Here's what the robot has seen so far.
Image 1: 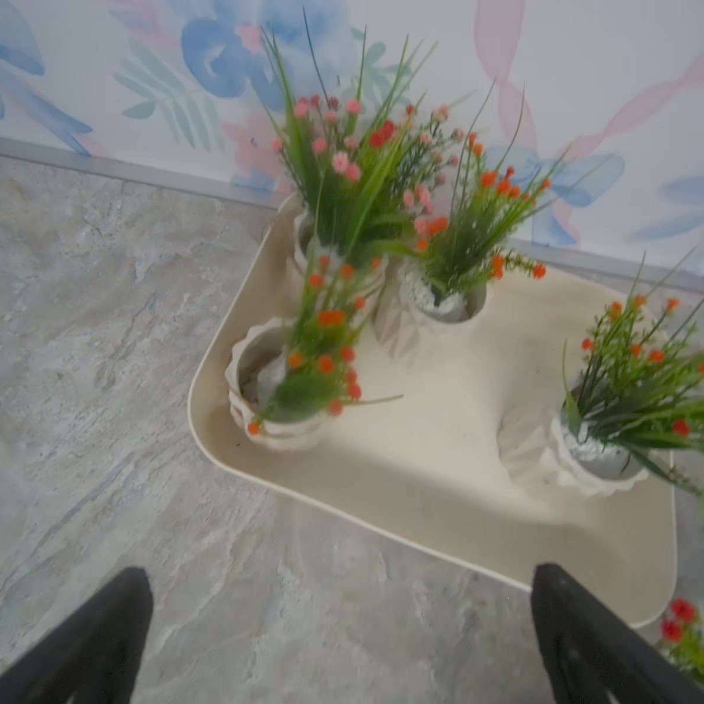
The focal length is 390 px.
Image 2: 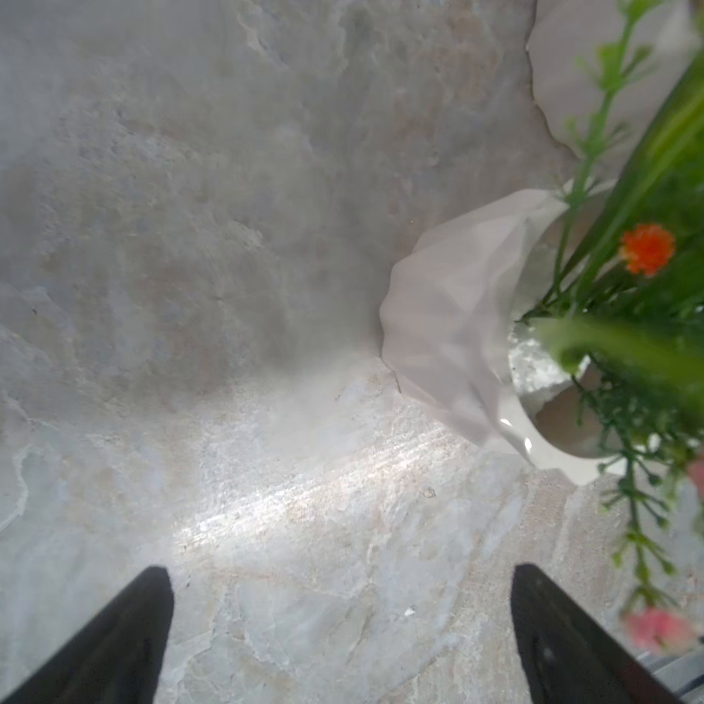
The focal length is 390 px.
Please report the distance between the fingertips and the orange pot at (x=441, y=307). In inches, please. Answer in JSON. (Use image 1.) {"estimate_in": 10.6}
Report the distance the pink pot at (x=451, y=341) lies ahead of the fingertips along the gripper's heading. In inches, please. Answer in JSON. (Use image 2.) {"estimate_in": 2.1}
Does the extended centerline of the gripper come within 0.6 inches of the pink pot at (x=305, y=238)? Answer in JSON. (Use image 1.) {"estimate": false}
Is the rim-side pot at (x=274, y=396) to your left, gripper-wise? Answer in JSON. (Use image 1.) {"estimate": true}
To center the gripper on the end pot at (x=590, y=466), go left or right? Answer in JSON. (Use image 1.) {"estimate": "right"}
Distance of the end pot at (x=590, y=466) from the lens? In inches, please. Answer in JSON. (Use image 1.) {"estimate_in": 12.1}
